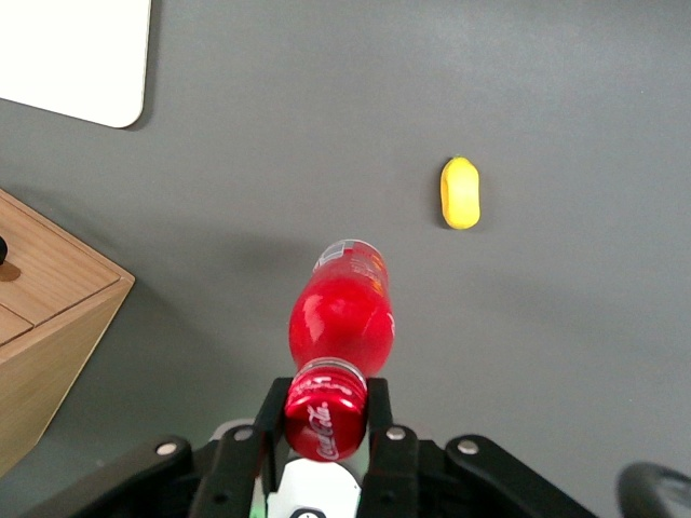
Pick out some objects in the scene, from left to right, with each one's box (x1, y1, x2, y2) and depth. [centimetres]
- wooden drawer box: [0, 190, 134, 475]; 46.6 cm
- white board: [0, 0, 150, 127]; 49.0 cm
- yellow toy lemon: [441, 156, 480, 230]; 47.5 cm

